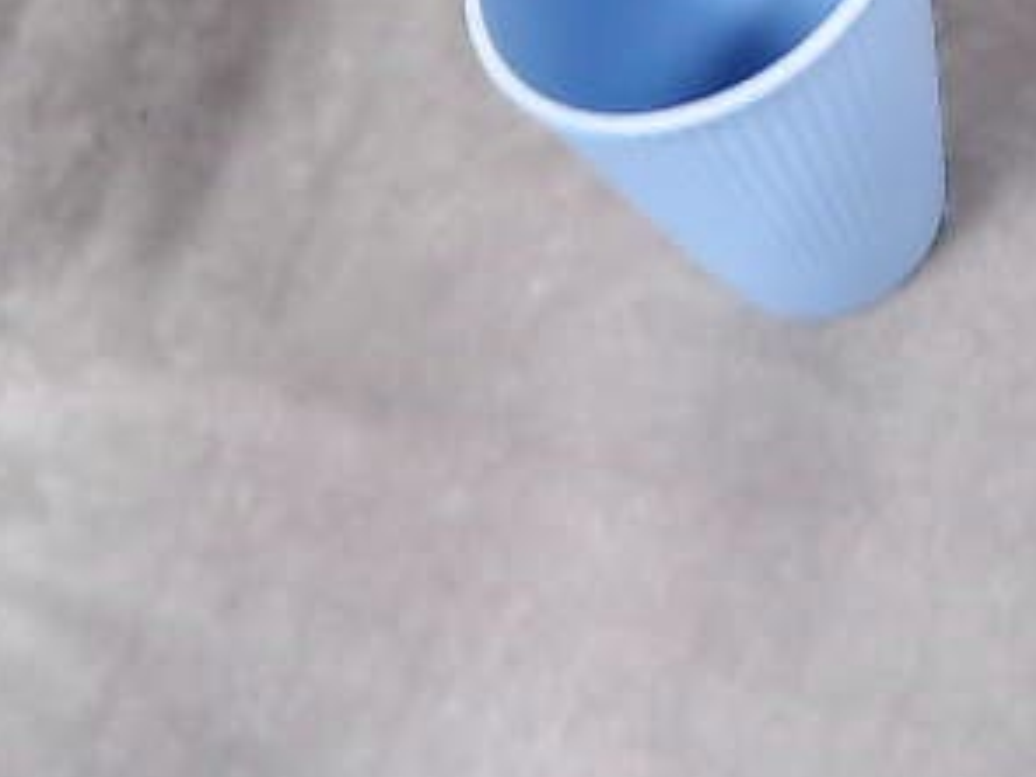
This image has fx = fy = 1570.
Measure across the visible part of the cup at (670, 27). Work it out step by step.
Physical span: about 8.2 cm
Edges: (474, 47), (930, 1)
Span in pixels = sqrt((930 - 474)^2 + (47 - 1)^2) = 458 px
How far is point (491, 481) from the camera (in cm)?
39.1
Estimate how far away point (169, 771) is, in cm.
40.5
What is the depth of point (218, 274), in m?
0.446
